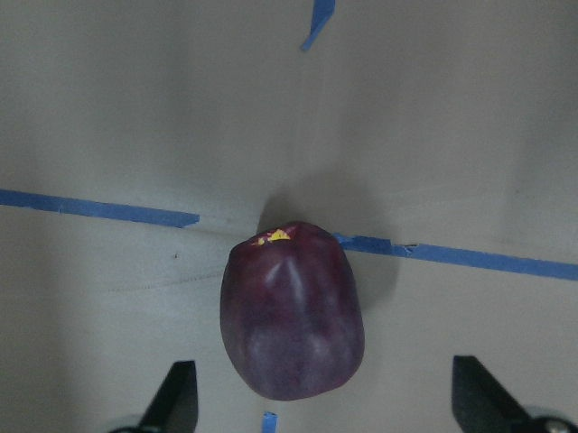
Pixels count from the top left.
For a two-finger grasp, how wide is the maroon apple (cm)?
Approximately 6.9 cm
At what distance from the camera does the maroon apple appear (cm)?
Approximately 19.4 cm
